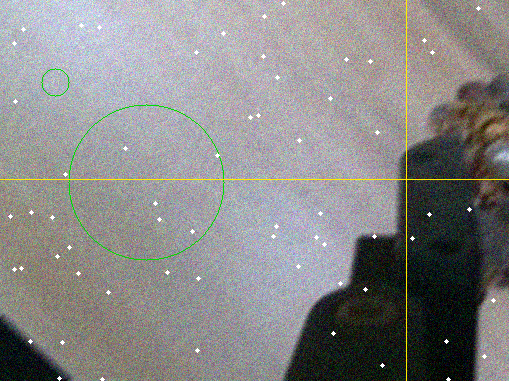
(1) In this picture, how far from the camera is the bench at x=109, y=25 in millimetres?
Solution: about 224 millimetres
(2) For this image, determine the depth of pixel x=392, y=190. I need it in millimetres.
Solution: about 210 millimetres
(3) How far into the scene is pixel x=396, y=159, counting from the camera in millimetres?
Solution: about 209 millimetres
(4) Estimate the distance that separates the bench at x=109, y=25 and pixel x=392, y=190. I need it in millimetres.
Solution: about 94 millimetres
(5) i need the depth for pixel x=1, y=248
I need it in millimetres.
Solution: about 245 millimetres
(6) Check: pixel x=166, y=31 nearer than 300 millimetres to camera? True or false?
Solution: true
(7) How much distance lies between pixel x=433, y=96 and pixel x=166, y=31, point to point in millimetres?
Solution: about 78 millimetres
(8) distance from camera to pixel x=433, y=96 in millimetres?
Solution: about 203 millimetres
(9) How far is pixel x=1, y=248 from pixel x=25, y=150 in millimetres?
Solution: about 31 millimetres
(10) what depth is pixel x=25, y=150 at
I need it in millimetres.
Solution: about 237 millimetres
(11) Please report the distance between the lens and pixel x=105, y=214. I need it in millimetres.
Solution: about 234 millimetres
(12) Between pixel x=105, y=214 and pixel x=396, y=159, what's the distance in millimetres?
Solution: about 88 millimetres
